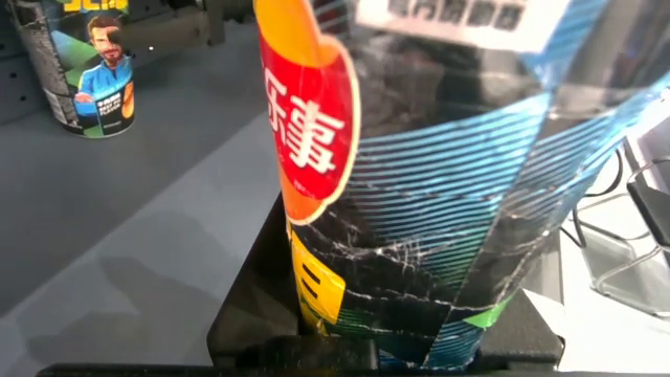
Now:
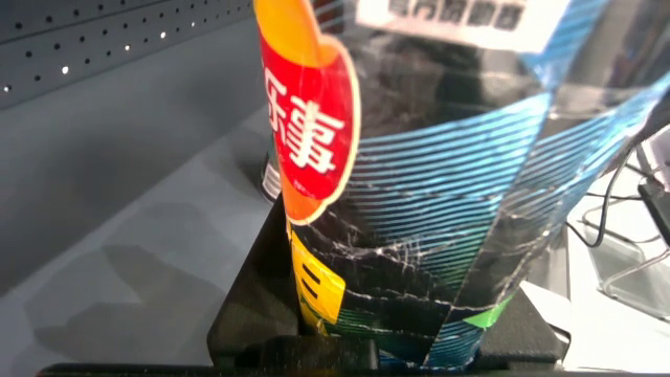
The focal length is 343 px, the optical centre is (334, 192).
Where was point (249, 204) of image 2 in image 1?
[245, 213]
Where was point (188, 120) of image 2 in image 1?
[182, 130]
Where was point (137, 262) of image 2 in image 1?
[133, 274]
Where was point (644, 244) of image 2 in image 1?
[634, 241]
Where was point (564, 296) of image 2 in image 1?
[554, 299]
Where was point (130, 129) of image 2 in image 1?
[124, 140]
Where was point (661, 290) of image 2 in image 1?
[652, 286]
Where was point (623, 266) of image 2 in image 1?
[615, 264]
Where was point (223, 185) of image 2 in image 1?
[218, 195]
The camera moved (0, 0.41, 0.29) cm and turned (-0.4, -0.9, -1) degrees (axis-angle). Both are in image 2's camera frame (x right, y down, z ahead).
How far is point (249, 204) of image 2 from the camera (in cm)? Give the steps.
Match in image 1: (245, 213)
Lens distortion: small
Without the rotation = (245, 213) rotated by (0.4, 0.9, 1) degrees = (250, 209)
Disparity in y = 209 − 204 = 5 px, too small to triangulate
Depth ≈ 31.4 cm
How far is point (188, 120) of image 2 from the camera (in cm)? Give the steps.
Match in image 1: (182, 130)
Lens distortion: small
Without the rotation = (182, 130) rotated by (0.4, 0.9, 1) degrees = (189, 125)
Disparity in y = 125 − 120 = 5 px, too small to triangulate
Depth ≈ 35.6 cm
